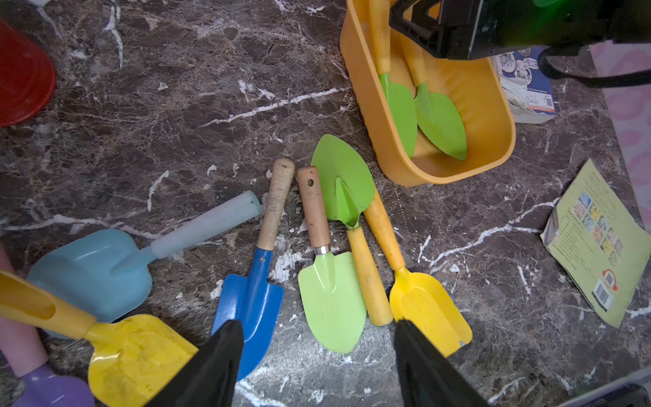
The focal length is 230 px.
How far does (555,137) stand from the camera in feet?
1.241

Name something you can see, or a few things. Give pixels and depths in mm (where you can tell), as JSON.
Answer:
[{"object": "yellow-green leaflet", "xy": [599, 246]}, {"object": "yellow scoop", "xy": [137, 355], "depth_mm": 207}, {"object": "green trowel", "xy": [342, 179], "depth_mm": 254}, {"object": "light blue scoop", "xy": [91, 271], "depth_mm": 202}]

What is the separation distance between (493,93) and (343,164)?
20.4 centimetres

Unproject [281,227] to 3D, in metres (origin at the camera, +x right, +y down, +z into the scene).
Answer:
(-0.041, 0.026, 0.258)

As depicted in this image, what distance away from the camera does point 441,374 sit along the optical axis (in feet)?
0.221

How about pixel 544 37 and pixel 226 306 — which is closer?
pixel 544 37

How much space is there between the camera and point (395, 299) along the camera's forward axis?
0.269 m

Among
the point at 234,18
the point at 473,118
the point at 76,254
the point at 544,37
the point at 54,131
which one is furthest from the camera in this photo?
the point at 473,118

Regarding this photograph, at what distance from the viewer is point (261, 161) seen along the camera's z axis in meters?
0.263

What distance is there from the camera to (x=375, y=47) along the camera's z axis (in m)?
0.288

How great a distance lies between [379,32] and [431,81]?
4.19 inches

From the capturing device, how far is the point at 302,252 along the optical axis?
0.259 metres

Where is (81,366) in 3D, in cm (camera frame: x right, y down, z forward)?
(-20.6, 13.4, 19.8)

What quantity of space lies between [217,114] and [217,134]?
0.023m

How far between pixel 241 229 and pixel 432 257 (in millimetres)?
237

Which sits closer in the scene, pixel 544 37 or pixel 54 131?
pixel 544 37

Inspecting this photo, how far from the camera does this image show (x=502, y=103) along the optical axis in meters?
0.271

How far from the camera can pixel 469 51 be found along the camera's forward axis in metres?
0.156
